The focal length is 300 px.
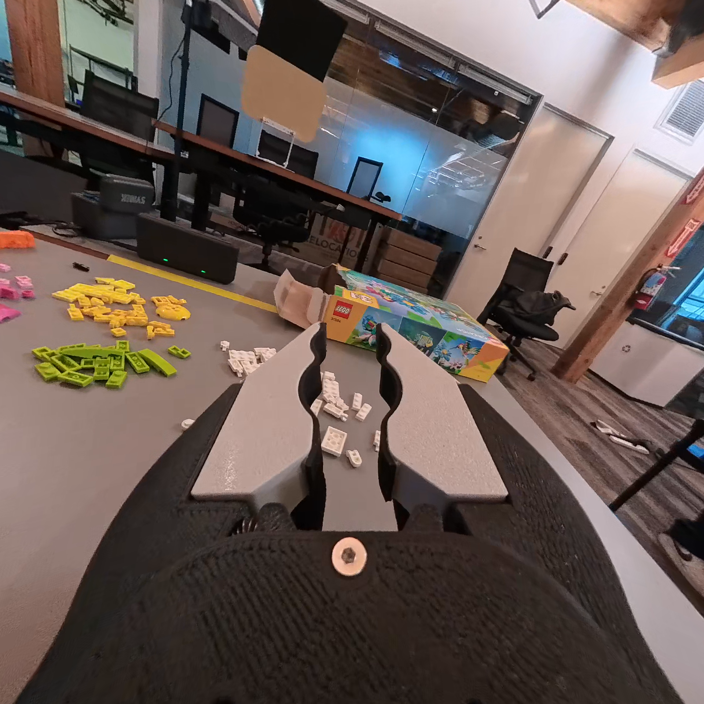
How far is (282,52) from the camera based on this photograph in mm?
1179

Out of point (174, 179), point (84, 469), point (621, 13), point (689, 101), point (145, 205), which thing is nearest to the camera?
point (84, 469)

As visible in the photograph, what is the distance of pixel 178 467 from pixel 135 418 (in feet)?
0.51

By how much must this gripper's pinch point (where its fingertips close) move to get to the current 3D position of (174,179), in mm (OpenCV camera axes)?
(-839, -803, 1245)

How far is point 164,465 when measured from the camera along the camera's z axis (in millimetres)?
70

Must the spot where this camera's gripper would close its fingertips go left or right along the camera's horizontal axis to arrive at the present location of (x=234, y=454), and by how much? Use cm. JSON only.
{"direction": "left", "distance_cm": 2.8}

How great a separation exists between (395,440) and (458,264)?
411.9cm

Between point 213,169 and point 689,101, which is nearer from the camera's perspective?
point 213,169

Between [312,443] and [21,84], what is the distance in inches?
128.14

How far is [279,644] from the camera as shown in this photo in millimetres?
41

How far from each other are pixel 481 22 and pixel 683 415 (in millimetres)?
4785

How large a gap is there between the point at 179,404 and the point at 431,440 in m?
0.20

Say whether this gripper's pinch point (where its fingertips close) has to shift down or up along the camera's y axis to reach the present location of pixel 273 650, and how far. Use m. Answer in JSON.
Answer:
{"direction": "down", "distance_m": 0.055}

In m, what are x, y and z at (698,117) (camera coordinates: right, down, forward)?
(3.727, -2.517, 3.176)

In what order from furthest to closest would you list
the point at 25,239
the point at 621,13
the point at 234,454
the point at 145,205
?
1. the point at 621,13
2. the point at 145,205
3. the point at 25,239
4. the point at 234,454

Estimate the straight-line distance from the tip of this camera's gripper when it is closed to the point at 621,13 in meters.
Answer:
4.73

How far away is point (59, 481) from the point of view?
14.5cm

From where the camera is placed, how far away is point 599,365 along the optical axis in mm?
3737

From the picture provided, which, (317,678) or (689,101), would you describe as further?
(689,101)

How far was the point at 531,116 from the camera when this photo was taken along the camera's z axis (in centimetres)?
311.7

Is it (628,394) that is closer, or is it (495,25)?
(495,25)

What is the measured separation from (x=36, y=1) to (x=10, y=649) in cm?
324.2

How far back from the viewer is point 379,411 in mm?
287

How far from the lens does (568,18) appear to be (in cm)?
280.5

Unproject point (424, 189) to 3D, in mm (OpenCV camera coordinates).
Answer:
(863, -1924, 3502)

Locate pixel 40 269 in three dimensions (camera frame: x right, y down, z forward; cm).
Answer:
(-31.9, -8.4, 30.3)

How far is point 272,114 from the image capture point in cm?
130.0
